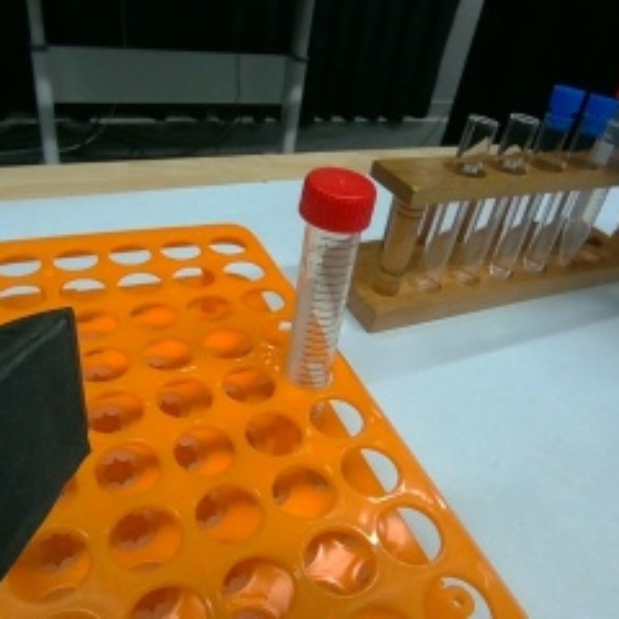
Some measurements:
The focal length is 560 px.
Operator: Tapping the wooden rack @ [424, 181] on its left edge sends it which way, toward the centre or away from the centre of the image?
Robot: away from the centre
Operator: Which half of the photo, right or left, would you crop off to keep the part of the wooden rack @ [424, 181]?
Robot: left
